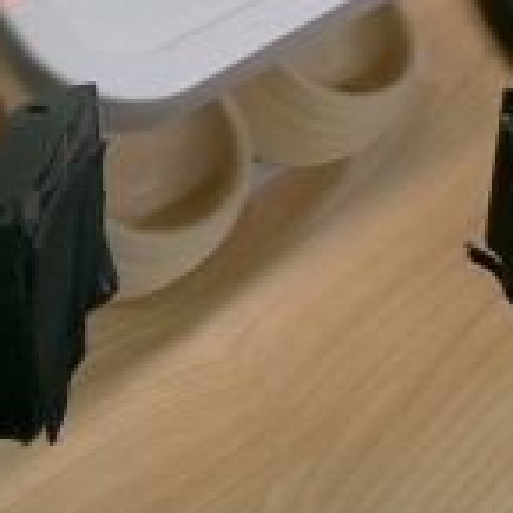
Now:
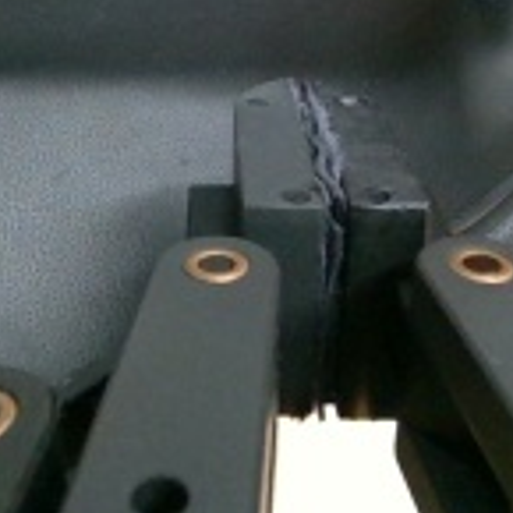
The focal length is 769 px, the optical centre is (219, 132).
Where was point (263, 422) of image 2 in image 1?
on the gripper
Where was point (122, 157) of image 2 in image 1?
out of view
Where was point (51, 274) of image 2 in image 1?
out of view
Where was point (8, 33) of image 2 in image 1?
out of view
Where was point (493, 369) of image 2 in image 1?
on the gripper
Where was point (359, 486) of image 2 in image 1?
out of view
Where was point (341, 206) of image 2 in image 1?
on the gripper
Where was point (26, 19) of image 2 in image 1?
out of view
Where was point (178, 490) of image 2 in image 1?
on the gripper
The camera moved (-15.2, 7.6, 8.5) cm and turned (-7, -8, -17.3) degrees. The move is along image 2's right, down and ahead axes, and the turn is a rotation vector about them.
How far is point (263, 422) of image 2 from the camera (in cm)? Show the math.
Same point in image 1: it moves with the camera, so can't triangulate
Depth ≈ 5.5 cm
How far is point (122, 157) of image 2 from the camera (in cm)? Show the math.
Same point in image 1: out of view, so can't triangulate
Depth ≈ 14.6 cm
